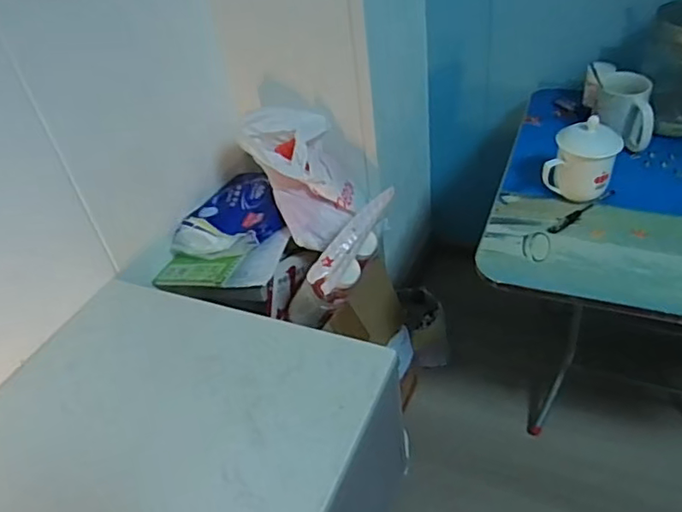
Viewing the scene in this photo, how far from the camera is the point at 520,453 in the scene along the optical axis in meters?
1.211

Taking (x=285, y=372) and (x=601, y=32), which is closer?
(x=285, y=372)

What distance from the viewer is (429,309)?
1.379m

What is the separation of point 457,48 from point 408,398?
0.804 metres

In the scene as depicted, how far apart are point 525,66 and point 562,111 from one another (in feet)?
0.504

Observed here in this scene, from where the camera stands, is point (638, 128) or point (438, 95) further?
point (438, 95)

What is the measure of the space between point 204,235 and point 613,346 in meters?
0.963

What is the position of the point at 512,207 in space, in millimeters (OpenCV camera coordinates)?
(280, -79, 925)

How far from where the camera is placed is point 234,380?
0.811 m

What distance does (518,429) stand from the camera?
4.063ft

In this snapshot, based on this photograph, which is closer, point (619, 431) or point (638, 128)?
point (638, 128)

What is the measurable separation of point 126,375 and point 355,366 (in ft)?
1.074

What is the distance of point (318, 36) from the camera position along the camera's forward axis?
105.4 centimetres

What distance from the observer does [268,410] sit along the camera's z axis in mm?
764

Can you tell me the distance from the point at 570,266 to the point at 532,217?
12.2cm

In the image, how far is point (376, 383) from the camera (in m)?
0.778

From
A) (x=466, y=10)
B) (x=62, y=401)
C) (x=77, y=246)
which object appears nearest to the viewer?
(x=62, y=401)

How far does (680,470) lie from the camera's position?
1122mm

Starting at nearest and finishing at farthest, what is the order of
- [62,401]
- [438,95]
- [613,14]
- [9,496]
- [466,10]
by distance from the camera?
[9,496] → [62,401] → [613,14] → [466,10] → [438,95]

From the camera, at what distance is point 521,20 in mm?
1189

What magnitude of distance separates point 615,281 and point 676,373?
0.629 metres

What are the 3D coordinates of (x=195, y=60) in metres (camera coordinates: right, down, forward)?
(-0.266, -0.359, 1.085)

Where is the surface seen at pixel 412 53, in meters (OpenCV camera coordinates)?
(0.163, -0.457, 1.298)
